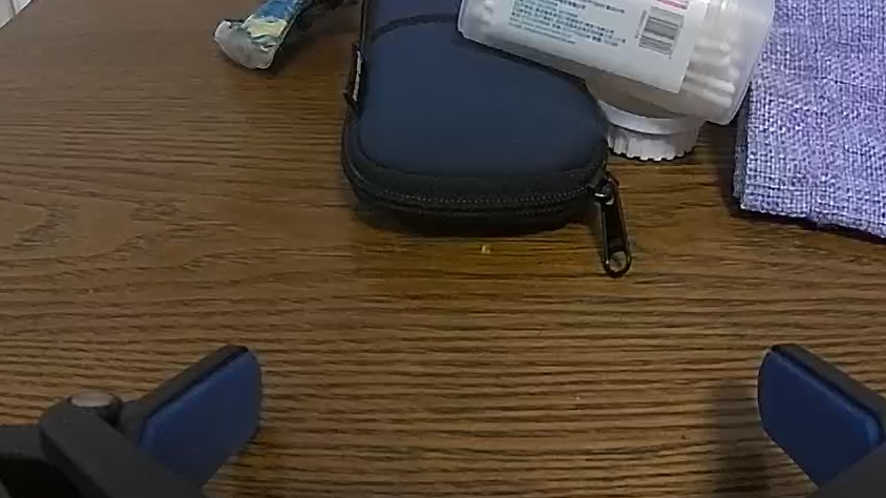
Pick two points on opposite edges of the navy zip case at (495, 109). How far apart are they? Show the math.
Physical size ≈ 7.8 cm
Edge pixels: (348, 76), (606, 135)
Size in the image = √((606 − 348)² + (135 − 76)²) = 265 px
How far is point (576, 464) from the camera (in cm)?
15.1
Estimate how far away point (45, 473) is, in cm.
8.0
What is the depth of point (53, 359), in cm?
16.4
